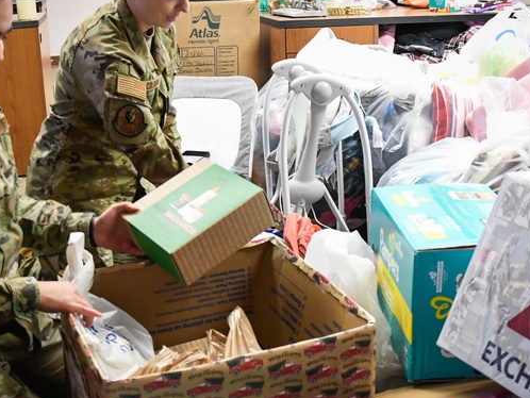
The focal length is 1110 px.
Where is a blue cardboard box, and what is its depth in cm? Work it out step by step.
Position in the image: (426, 266)
Edges: (417, 381), (430, 185)
Size in the image = √((430 - 417)² + (381 - 185)²) = 196 px
Actual size ≈ 35.4 cm
Depth = focal length × actual size / size in the image = 1110 × 35.4 / 196 = 200.5 cm
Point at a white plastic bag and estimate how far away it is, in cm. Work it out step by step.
Position in the image: (360, 287)
Edges: (328, 228), (400, 383)
Size in the image = √((400 - 328)² + (383 - 228)²) = 171 px
Actual size ≈ 34.3 cm
Depth = focal length × actual size / size in the image = 1110 × 34.3 / 171 = 222.6 cm
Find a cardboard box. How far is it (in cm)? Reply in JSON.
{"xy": [230, 383], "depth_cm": 174.8}
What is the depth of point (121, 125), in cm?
240.9
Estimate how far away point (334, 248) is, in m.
2.24
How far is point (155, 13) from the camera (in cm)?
248.5
